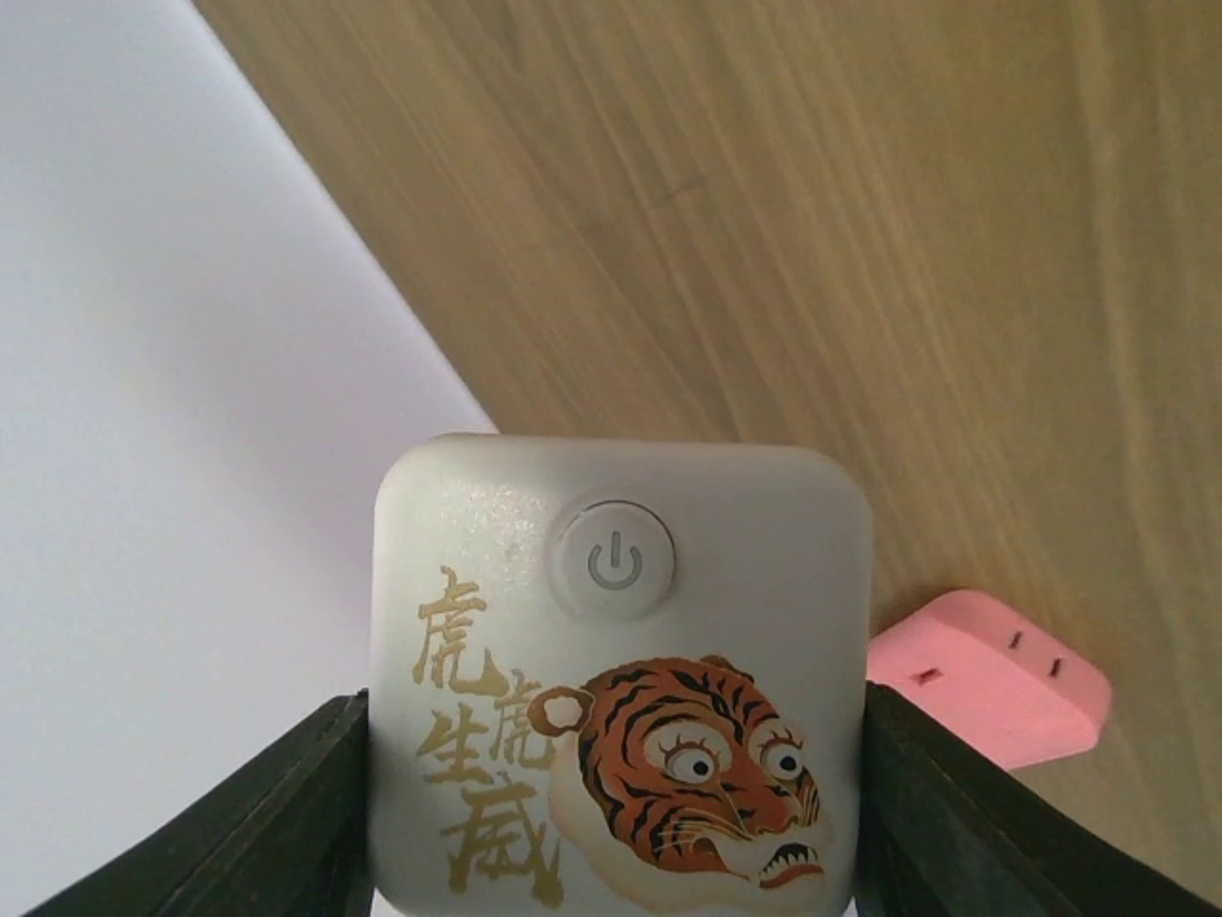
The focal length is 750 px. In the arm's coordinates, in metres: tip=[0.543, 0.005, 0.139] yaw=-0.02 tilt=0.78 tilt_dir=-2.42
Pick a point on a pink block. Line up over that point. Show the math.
Pink block: pixel (969, 660)
Going straight down, the gripper lands at: (959, 241)
Offset right in the picture ~ 0.051 m
Offset up in the picture ~ -0.112 m
Picture right, in the arm's axes = (cos(yaw), sin(yaw)) = (cos(-0.02), sin(-0.02)) = (1.000, -0.020)
Picture up, in the arm's axes = (-sin(yaw), cos(yaw)) = (0.020, 1.000)
Move = offset right * picture right + offset up * picture up = 0.051 * (1.000, -0.020) + (-0.112) * (0.020, 1.000) = (0.049, -0.113) m
Goal = tip + move = (0.543, 0.005) + (0.049, -0.113) = (0.592, -0.108) m
Length of the move = sqrt(0.049**2 + (-0.113)**2) = 0.123 m
Lined up already (within 0.02 m)? 0.123 >= 0.02, so no
